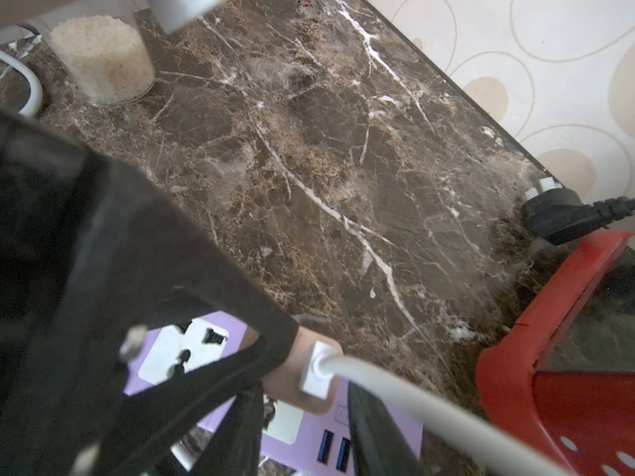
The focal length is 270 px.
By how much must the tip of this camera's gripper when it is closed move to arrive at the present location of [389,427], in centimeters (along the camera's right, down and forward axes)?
(2.2, -0.5, -2.6)

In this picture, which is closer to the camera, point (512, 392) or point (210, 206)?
point (512, 392)

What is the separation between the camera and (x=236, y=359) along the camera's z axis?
8.2cm

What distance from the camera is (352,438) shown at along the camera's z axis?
8.9cm

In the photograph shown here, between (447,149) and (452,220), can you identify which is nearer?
(452,220)

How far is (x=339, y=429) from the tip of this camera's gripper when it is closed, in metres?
0.058

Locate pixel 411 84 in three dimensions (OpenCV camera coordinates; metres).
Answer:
(0.102, -0.156, 0.295)

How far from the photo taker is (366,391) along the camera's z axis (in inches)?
3.22

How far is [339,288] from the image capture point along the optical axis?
0.639 feet

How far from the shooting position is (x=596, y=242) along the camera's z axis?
0.670 feet

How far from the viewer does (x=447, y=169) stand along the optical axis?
255 millimetres

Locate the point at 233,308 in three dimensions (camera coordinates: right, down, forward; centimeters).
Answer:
(-2.1, 1.6, 6.5)

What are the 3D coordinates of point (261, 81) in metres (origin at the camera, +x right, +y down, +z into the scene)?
(-0.056, -0.145, 0.261)

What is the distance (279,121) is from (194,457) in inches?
9.40

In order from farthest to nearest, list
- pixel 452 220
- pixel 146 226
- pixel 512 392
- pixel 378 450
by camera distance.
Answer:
pixel 452 220
pixel 512 392
pixel 378 450
pixel 146 226

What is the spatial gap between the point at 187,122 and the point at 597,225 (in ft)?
1.074

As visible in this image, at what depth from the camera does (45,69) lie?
0.227m

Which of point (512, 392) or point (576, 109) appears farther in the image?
point (576, 109)

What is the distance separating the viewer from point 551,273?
0.230 meters

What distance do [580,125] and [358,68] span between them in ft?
0.733

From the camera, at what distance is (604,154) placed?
268 mm

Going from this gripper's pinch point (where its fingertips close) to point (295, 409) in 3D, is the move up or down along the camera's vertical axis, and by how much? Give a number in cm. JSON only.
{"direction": "down", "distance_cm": 3.1}

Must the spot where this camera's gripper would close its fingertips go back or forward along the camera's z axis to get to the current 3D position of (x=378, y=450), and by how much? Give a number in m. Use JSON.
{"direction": "back", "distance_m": 0.032}

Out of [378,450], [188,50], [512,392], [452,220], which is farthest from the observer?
[188,50]

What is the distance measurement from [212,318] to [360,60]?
0.960 feet

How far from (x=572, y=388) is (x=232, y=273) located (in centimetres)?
16.9

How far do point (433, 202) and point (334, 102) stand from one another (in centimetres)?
13.1
